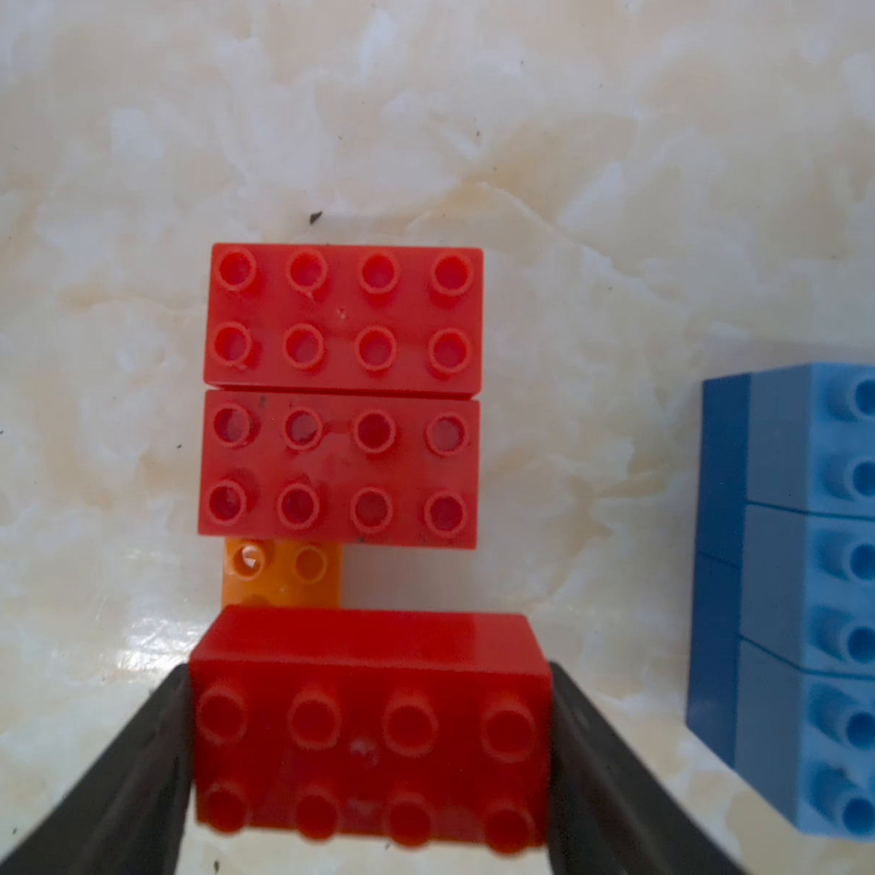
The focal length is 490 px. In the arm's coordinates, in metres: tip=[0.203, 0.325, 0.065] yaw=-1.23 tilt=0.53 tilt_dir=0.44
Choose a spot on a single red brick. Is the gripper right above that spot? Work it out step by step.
Single red brick: pixel (367, 750)
Going straight down, the gripper lands at: (370, 703)
Error right in the image: about 0.001 m
Error up in the image: about -0.001 m
Image right, in the arm's axes = (cos(yaw), sin(yaw)) = (cos(-1.23), sin(-1.23)) = (0.334, -0.942)
Image up, in the arm's axes = (-sin(yaw), cos(yaw)) = (0.942, 0.334)
Move = error right * image right + error up * image up = 0.001 * (0.334, -0.942) + (-0.001) * (0.942, 0.334) = (-0.001, -0.001) m
Target = tip + move = (0.203, 0.325) + (-0.001, -0.001) = (0.202, 0.324) m
Distance to move = sqrt((-0.001)^2 + (-0.001)^2) = 0.001 m
Lined up (within 0.02 m)? 0.001 < 0.02, so yes
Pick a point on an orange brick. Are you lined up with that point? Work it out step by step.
Orange brick: pixel (280, 578)
Going straight down, the gripper lands at: (370, 703)
Error right in the image: about -0.025 m
Error up in the image: about 0.015 m
Image right, in the arm's axes = (cos(yaw), sin(yaw)) = (cos(-1.23), sin(-1.23)) = (0.334, -0.942)
Image up, in the arm's axes = (-sin(yaw), cos(yaw)) = (0.942, 0.334)
Move = error right * image right + error up * image up = -0.025 * (0.334, -0.942) + 0.015 * (0.942, 0.334) = (0.006, 0.029) m
Target = tip + move = (0.203, 0.325) + (0.006, 0.029) = (0.209, 0.354) m
Distance to move = sqrt(0.006^2 + 0.029^2) = 0.030 m
Lined up (within 0.02 m)? 0.030 >= 0.02, so no
